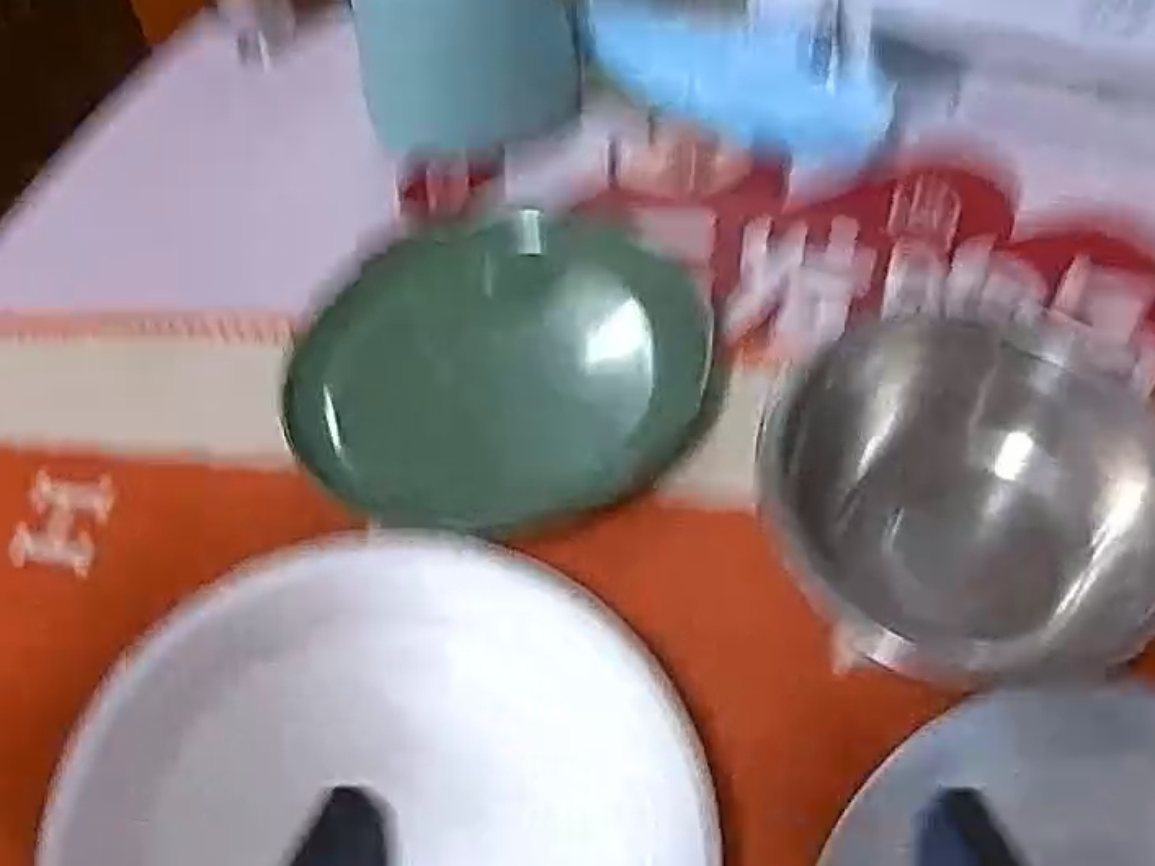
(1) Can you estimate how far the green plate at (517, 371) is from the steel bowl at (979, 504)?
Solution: 193 millimeters
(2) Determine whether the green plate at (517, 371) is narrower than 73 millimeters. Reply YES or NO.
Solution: NO
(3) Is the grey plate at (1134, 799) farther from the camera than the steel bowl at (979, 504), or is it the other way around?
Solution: The steel bowl
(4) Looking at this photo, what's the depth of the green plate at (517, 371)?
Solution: 406 millimeters
